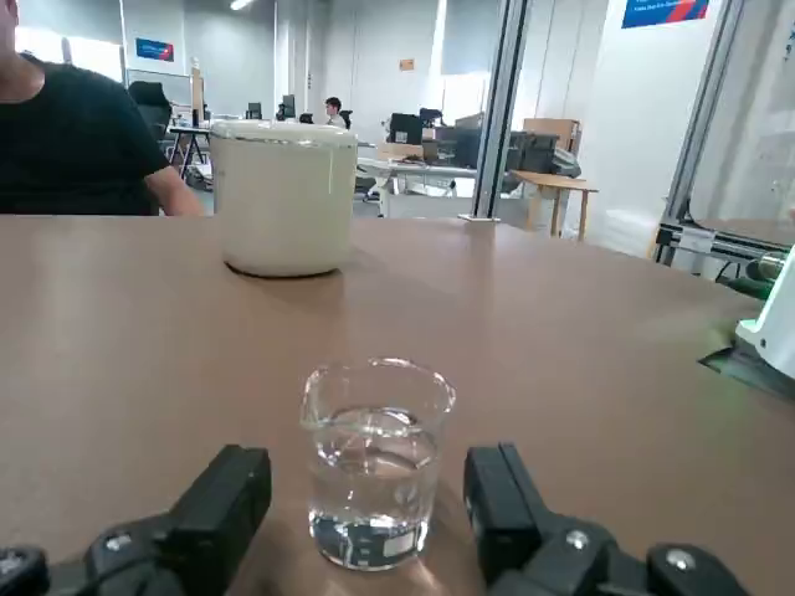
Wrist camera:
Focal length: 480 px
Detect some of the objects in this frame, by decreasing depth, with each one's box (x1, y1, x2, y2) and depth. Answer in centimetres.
black computer monitor: [246, 102, 262, 119]; 592.4 cm
white desk: [168, 125, 210, 179]; 583.3 cm
black computer monitor: [282, 94, 296, 118]; 578.4 cm
blue wall sign: [135, 38, 174, 62]; 549.0 cm
black office chair: [128, 81, 173, 144]; 483.3 cm
cardboard box: [523, 118, 581, 155]; 418.5 cm
cardboard box: [378, 140, 438, 160]; 265.9 cm
small wooden table: [512, 170, 599, 242]; 260.7 cm
black computer monitor: [389, 113, 422, 145]; 257.3 cm
white desk: [358, 158, 477, 217]; 243.9 cm
white ceramic canister: [210, 120, 357, 277]; 42.1 cm
clear glass beaker: [302, 358, 456, 570]; 16.1 cm

